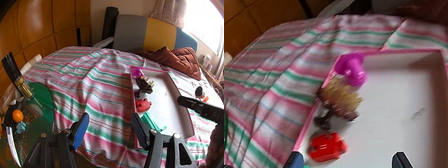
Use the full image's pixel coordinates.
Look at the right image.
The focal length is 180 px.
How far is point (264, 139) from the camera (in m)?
0.30
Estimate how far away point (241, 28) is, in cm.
81.1
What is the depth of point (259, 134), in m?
0.30
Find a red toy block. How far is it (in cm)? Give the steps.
Position in the image: (327, 147)
Edge pixels: (323, 133), (330, 160)
Size in pixels = sqrt((330 - 323)^2 + (160 - 133)^2) = 28 px
Physical size: about 3.7 cm
Depth = focal length * physical size / size in pixels = 180 * 3.7 / 28 = 23.8 cm
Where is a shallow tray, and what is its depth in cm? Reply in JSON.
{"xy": [445, 91], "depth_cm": 22.5}
